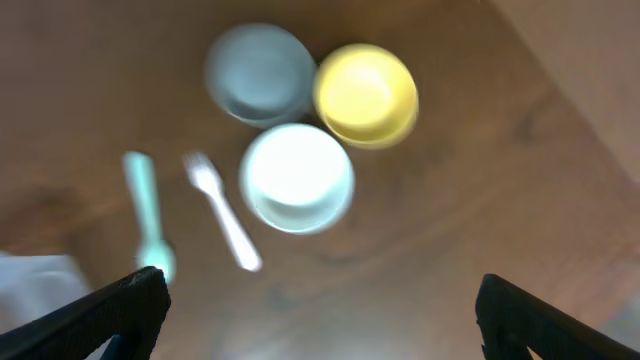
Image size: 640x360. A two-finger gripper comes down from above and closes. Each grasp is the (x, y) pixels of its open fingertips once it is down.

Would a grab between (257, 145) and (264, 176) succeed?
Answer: No

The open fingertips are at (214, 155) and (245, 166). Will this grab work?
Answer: No

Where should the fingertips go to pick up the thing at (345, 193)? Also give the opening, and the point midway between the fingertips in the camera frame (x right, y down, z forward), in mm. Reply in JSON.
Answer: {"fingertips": [[240, 183], [274, 181]], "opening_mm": 42, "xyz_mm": [-73, 5, 400]}

